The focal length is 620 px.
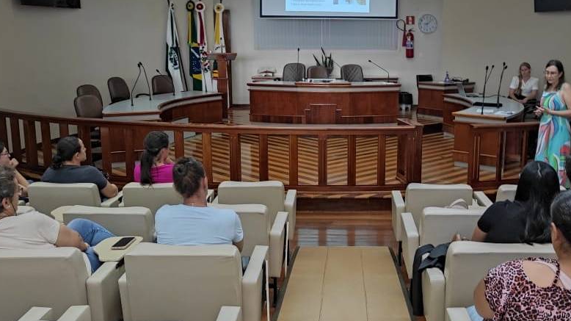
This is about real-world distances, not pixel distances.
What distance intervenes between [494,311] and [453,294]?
2.44ft

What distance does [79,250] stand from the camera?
283 cm

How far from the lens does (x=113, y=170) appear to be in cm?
673

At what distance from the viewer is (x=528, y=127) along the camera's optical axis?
6139 mm

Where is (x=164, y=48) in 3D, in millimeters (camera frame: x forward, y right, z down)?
(11790, -2239, -2079)

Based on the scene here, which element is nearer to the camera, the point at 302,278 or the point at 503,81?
the point at 302,278

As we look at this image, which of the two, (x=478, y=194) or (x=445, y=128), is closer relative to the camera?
(x=478, y=194)

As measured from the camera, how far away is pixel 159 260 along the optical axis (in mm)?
2620

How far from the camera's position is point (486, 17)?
1120 cm

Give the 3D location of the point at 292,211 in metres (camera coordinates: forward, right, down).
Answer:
(4.63, 0.05, 0.38)

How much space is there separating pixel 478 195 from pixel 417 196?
0.50 m

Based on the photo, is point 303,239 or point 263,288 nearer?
point 263,288

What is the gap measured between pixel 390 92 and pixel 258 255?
792 cm

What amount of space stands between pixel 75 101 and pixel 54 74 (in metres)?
1.37

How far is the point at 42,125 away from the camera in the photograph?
6837mm

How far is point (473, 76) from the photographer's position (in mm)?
11648

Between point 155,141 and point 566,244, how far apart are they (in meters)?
3.04

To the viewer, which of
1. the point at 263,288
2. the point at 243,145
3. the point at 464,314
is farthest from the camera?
the point at 243,145

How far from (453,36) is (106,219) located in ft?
32.1

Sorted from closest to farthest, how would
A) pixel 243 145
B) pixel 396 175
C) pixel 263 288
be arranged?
pixel 263 288, pixel 396 175, pixel 243 145

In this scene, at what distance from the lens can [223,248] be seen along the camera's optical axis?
105 inches

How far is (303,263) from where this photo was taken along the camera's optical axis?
15.0 feet

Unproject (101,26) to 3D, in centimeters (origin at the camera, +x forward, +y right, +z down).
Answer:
(1042, -297, -217)
